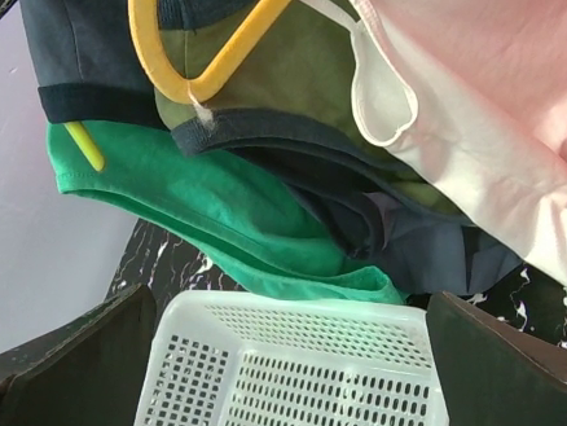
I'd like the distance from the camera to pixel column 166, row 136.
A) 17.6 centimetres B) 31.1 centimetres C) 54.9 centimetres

B

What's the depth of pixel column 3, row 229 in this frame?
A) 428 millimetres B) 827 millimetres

B

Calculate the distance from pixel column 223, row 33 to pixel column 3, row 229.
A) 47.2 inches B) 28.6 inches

B

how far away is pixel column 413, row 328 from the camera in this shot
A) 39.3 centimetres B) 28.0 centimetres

A

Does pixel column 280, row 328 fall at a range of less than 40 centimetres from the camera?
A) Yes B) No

B

